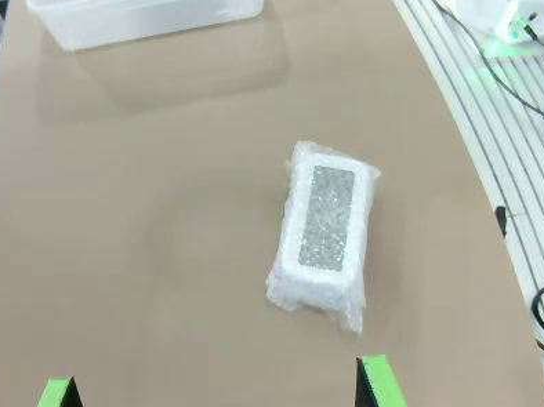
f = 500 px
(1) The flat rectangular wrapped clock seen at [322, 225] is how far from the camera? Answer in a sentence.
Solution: The flat rectangular wrapped clock seen at [322, 225] sits about 46.5cm away.
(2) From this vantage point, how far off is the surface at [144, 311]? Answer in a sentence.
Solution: The camera is 48.2cm from the surface at [144, 311].
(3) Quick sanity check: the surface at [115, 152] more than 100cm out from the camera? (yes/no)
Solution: no
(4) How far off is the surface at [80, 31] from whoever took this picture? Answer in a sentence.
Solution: I'd estimate 61.3cm.
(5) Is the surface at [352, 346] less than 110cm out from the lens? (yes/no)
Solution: yes
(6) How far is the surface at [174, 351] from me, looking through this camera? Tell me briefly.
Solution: Roughly 46.3cm.
